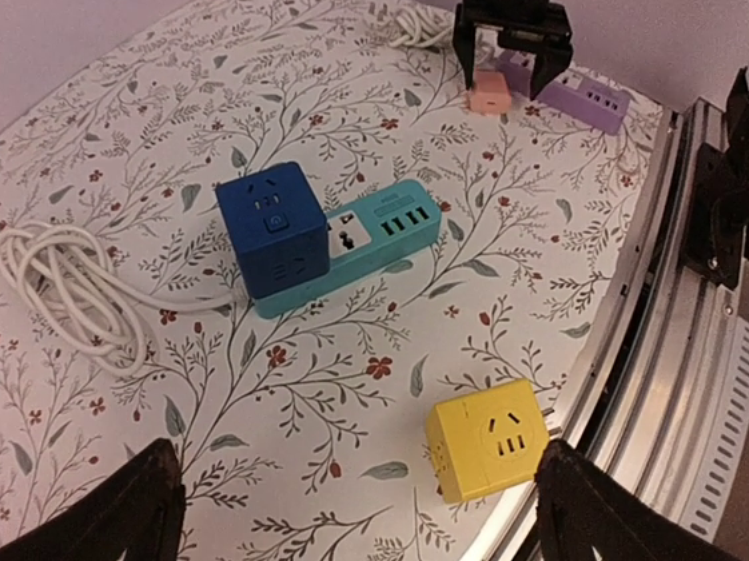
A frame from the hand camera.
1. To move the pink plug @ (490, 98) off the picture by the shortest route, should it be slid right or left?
Right
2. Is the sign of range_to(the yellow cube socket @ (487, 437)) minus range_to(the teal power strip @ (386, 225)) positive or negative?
Negative
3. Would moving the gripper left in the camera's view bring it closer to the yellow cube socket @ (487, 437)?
No
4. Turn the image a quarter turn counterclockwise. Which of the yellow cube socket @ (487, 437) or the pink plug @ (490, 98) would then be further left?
The pink plug
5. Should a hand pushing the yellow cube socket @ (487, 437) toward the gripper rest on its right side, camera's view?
Yes
